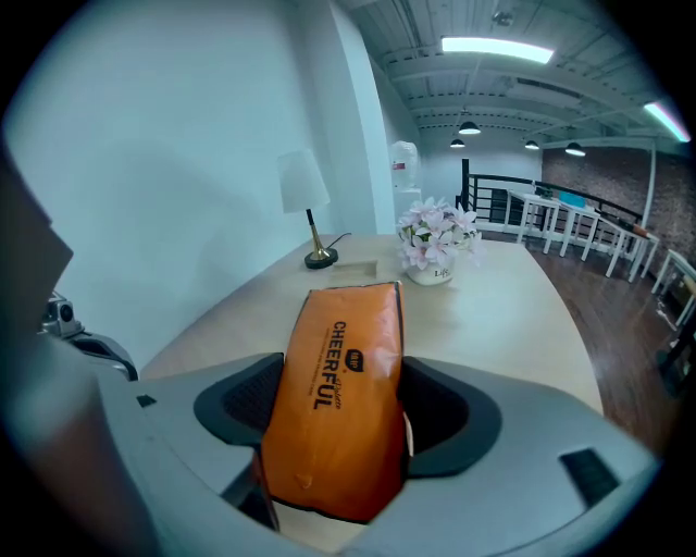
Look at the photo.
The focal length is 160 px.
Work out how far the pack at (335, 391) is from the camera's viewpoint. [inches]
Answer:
2.6 in
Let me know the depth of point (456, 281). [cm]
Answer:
38.9 cm
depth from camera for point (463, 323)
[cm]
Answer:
28.2 cm
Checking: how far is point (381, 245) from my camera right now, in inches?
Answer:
25.6 in
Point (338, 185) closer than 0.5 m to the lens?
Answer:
no
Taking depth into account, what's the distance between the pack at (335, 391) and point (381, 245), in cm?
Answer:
62.8 cm
